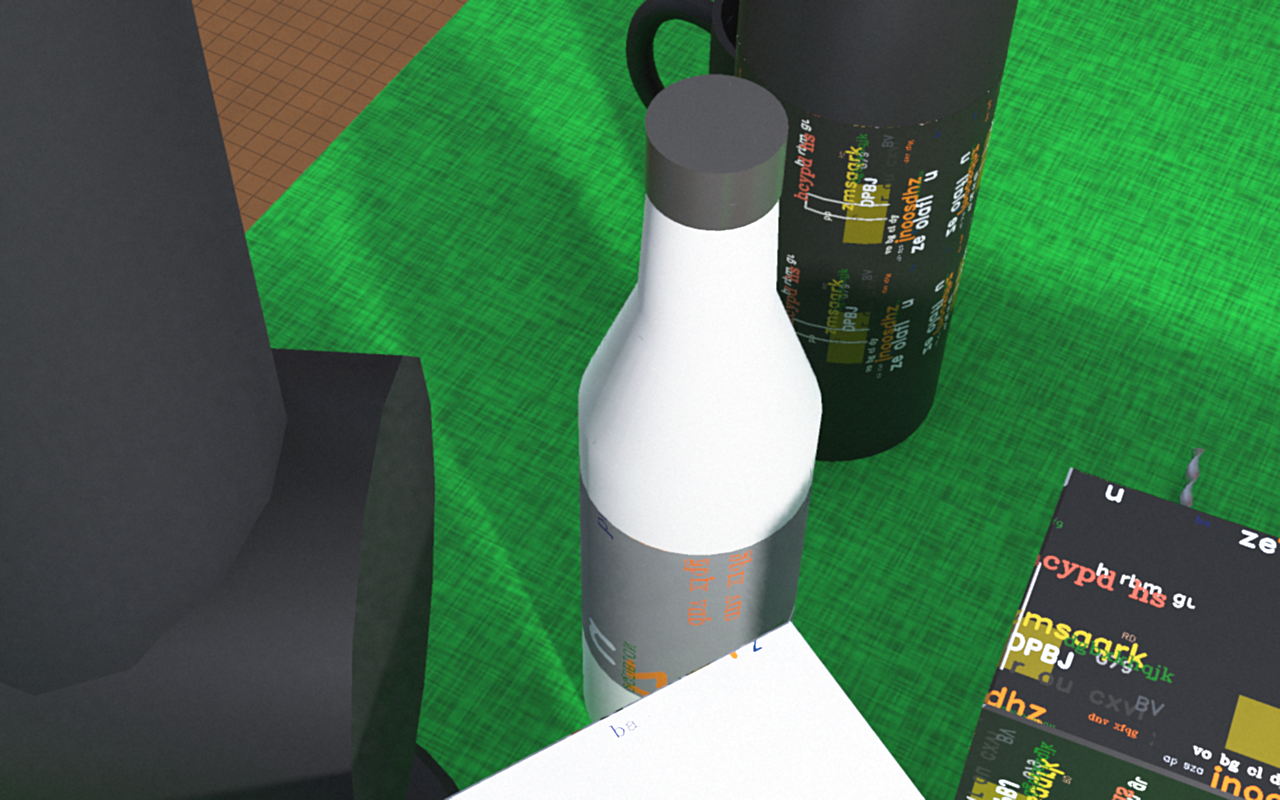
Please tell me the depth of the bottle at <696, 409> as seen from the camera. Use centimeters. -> about 44.6 cm
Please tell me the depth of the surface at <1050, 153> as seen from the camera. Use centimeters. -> about 73.2 cm
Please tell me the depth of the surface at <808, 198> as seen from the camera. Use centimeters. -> about 54.9 cm
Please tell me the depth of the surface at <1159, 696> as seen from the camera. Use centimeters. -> about 36.4 cm
